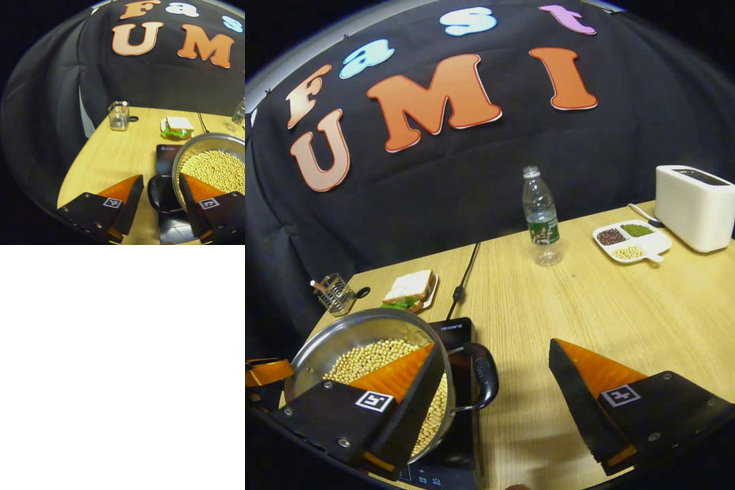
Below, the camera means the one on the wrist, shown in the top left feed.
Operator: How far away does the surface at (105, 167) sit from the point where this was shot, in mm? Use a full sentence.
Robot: The estimated depth of the surface at (105, 167) from the camera is 293 millimeters.
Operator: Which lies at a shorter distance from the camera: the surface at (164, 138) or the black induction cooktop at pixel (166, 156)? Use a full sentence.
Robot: The surface at (164, 138) and the black induction cooktop at pixel (166, 156) differ in depth, and the closer of them is the black induction cooktop at pixel (166, 156).
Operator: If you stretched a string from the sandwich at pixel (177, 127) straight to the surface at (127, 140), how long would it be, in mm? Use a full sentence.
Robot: From the sandwich at pixel (177, 127) to the surface at (127, 140) it is 200 millimeters.
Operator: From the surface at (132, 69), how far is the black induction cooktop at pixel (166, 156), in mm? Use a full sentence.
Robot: The direct distance between the surface at (132, 69) and the black induction cooktop at pixel (166, 156) works out to 625 millimeters.
